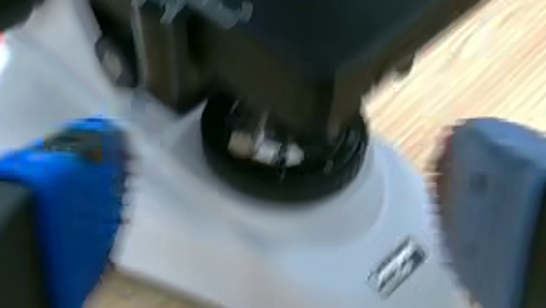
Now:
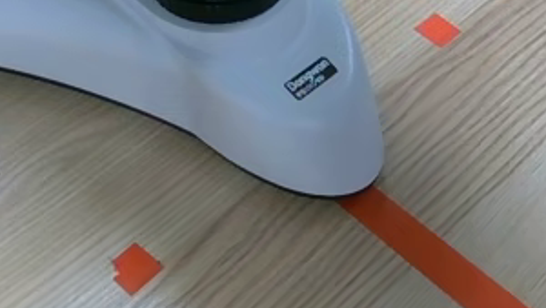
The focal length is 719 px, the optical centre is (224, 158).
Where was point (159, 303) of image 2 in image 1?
out of view
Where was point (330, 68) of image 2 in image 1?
[416, 255]
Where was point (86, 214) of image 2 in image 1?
out of view
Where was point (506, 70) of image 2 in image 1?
out of view
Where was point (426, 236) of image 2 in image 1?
out of view
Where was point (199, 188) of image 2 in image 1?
out of view
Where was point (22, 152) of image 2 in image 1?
out of view
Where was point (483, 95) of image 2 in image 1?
out of view
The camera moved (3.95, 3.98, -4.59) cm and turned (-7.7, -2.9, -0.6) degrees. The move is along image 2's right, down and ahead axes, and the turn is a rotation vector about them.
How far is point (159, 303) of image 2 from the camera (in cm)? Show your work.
Same point in image 1: out of view, so can't triangulate
Estimated depth ~ 31.2 cm
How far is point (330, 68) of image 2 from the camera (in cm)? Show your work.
Same point in image 1: (416, 255)
Lens distortion: small
With the camera's turn undone = (416, 255) rotated by (7.7, 2.9, 0.6) degrees = (453, 161)
Parallax in x = 453 - 330 = 123 px
Pixels from centre = 453 - 224 = 229 px
Depth = (focal length * move right - pixels from centre * move ahead) / parallax = (719 * 3.95 - 229 * (-4.59)) / 123 = (2840.05 - (-1051.11)) / 123 = 3891.16 / 123 = 31.6 cm
